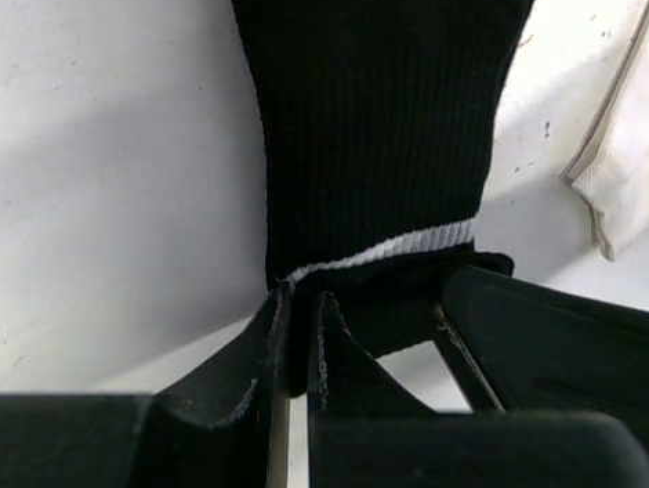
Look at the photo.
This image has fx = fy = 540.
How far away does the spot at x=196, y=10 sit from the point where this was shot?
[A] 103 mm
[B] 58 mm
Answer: A
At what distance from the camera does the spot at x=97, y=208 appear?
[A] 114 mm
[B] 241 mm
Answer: A
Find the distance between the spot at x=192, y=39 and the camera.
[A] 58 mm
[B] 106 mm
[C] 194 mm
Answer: B
